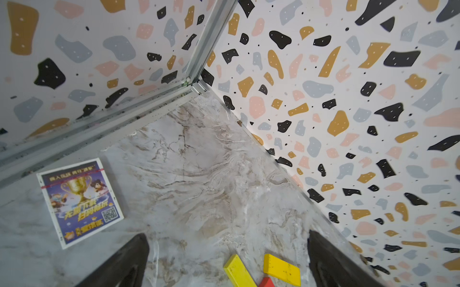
gripper-frame offset to the yellow block near x=277, y=267 (cm; positive means left and up and forward): (-9.7, -24.6, 12.1)
